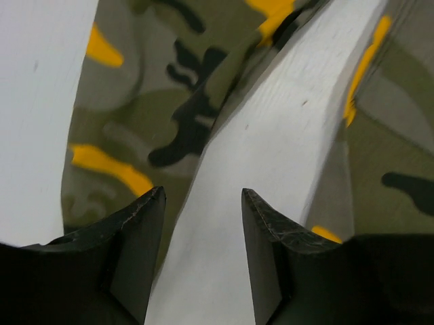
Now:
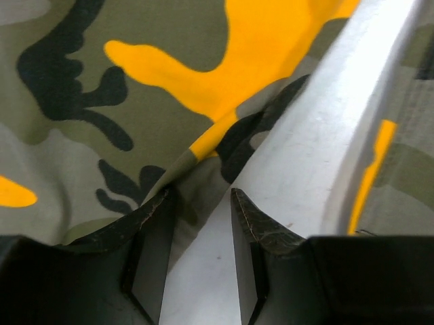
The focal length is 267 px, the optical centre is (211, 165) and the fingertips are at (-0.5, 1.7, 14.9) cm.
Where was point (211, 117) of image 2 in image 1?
[268, 11]
